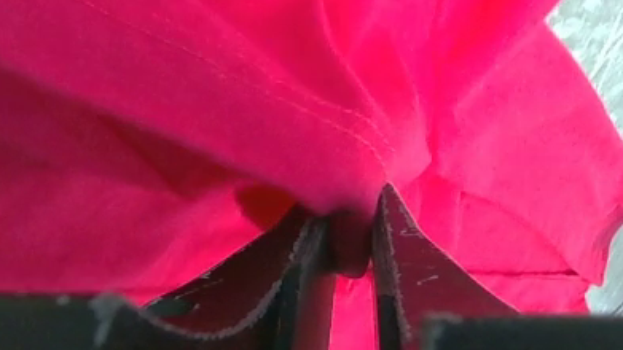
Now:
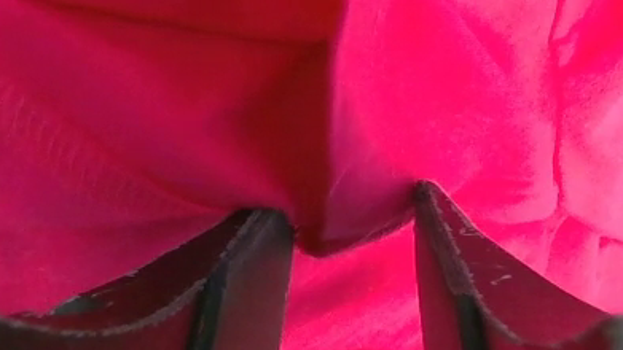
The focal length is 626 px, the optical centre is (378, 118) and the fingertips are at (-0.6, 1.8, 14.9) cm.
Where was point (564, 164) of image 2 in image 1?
[436, 135]
